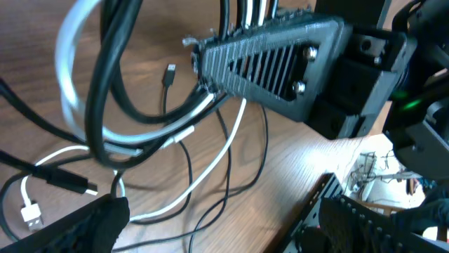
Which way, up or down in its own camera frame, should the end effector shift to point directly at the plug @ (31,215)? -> Down
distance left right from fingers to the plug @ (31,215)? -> Left: 21.5 centimeters
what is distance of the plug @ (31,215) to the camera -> 25.0 centimeters
